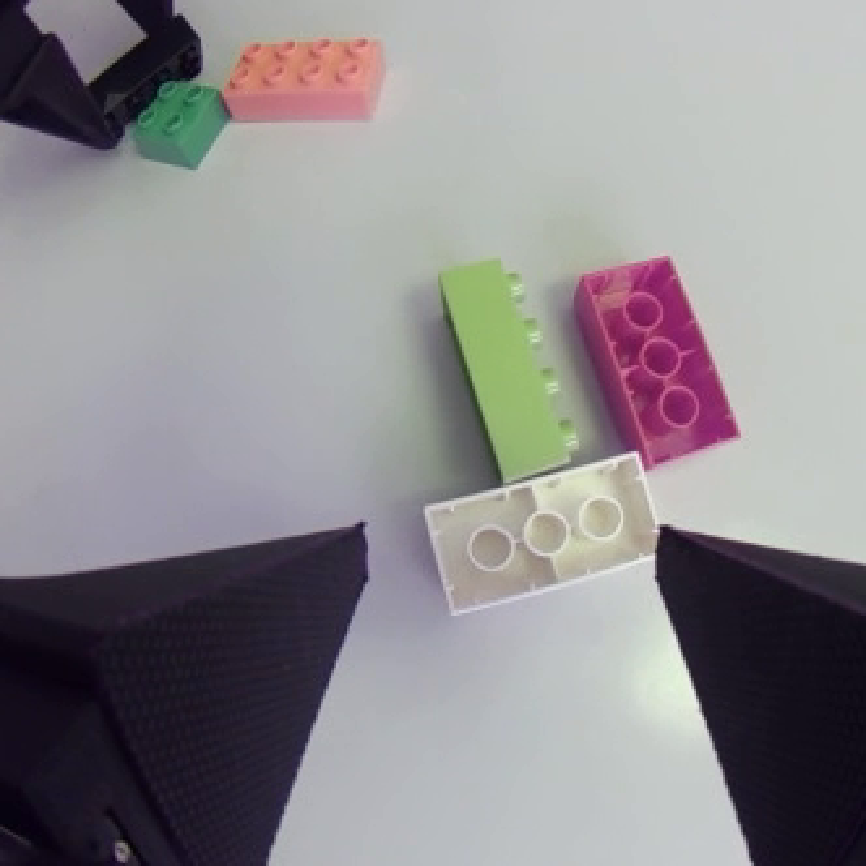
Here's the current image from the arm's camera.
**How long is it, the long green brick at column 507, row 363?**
around 6.3 cm

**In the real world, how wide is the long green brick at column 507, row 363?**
Looks like 2.1 cm.

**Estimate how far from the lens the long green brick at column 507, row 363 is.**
Looks like 16.4 cm.

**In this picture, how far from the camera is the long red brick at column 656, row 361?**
Looks like 18.3 cm.

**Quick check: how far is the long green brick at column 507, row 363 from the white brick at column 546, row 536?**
~4.9 cm

